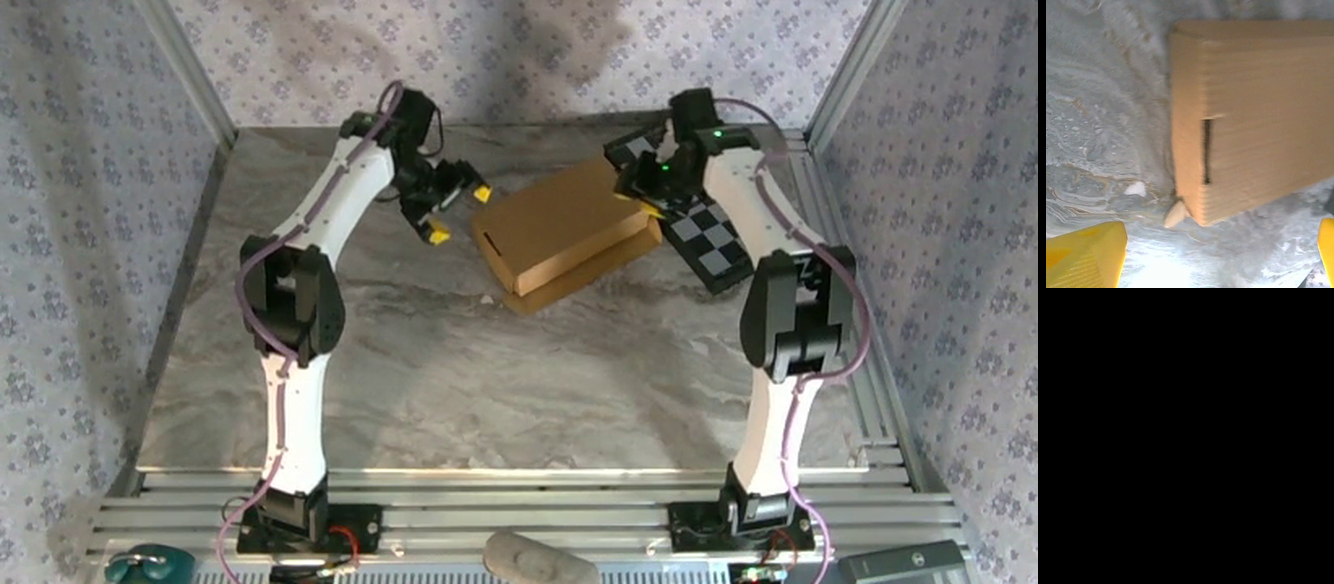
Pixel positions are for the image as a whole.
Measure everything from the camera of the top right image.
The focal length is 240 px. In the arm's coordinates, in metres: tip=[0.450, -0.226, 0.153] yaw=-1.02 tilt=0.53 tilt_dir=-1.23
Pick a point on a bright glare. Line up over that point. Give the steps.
Bright glare: pixel (1162, 270)
Going straight down, the gripper lands at: (1140, 113)
Gap right in the picture ≈ -0.012 m, after correcting for the viewing angle (in raw pixels, the point is right of the landing spot)
Gap up in the picture ≈ -0.228 m
Picture right, in the arm's axes = (cos(yaw), sin(yaw)) = (cos(-1.02), sin(-1.02)) = (0.523, -0.852)
Picture up, in the arm's axes = (-sin(yaw), cos(yaw)) = (0.852, 0.523)
Move = gap right × picture right + gap up × picture up = -0.012 × (0.523, -0.852) + (-0.228) × (0.852, 0.523) = (-0.201, -0.109) m
Goal = tip + move = (0.450, -0.226) + (-0.201, -0.109) = (0.249, -0.335) m
Length of the move = √((-0.201)² + (-0.109)²) = 0.229 m
Lined up to begin with (within 0.02 m)? 0.229 ≥ 0.02, so no
